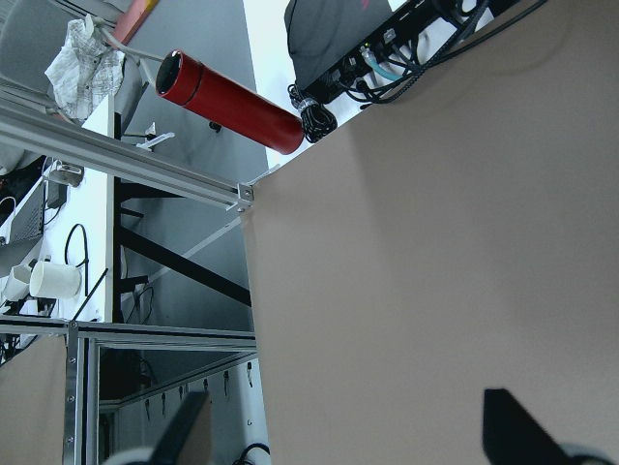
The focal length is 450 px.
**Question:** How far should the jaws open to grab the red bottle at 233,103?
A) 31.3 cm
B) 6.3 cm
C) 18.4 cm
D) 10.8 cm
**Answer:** B) 6.3 cm

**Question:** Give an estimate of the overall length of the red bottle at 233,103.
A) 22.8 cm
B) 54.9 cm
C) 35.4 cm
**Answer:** A) 22.8 cm

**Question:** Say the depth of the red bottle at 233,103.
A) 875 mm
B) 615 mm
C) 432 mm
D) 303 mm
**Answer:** B) 615 mm

